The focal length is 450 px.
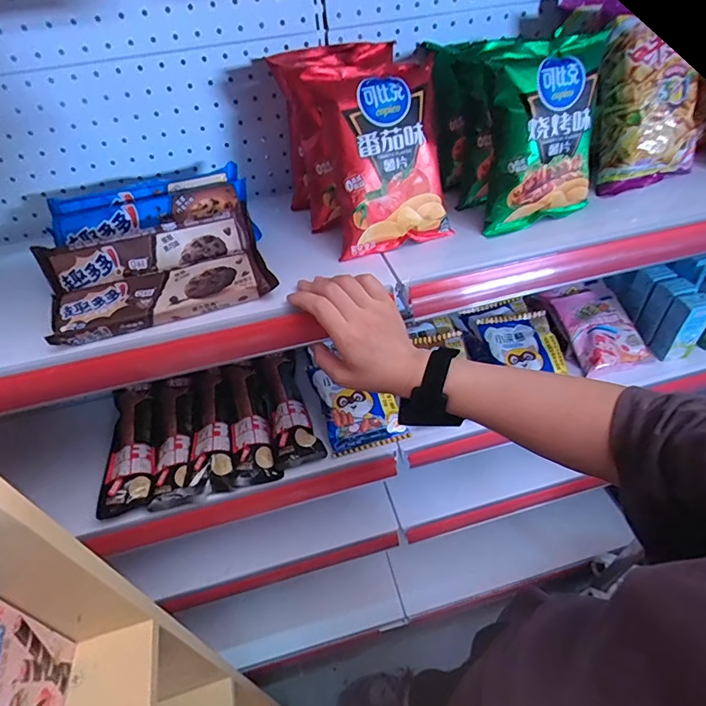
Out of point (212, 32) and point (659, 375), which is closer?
point (212, 32)

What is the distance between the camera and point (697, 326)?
74.3 cm

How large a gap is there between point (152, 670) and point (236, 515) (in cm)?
25.4

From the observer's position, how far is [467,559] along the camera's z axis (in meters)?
1.233

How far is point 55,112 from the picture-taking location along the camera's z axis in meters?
0.537

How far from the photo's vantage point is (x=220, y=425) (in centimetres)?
72.1

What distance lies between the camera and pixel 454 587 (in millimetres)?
1194

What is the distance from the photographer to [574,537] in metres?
1.227

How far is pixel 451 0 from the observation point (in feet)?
1.834

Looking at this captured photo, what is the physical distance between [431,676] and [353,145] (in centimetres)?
113.6

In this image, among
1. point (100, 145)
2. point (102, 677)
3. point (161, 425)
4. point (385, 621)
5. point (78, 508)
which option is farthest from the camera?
point (385, 621)

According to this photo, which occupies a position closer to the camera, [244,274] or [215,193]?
[244,274]

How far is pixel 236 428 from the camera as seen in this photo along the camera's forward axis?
2.352ft

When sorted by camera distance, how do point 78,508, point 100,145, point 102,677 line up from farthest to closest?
point 78,508 → point 100,145 → point 102,677

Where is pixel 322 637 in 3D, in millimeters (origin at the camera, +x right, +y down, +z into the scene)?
(-76, 721, 1131)

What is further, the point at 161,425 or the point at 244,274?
the point at 161,425

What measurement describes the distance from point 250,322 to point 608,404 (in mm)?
348

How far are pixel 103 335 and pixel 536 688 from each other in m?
0.471

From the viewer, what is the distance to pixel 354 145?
17.82 inches

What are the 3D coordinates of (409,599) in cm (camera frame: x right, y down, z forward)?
(14.8, 64.6, 117.1)

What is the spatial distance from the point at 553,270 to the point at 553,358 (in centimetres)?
30.8

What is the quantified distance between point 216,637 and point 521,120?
3.980 feet

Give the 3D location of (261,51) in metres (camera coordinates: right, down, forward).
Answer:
(-0.112, -0.367, 0.545)
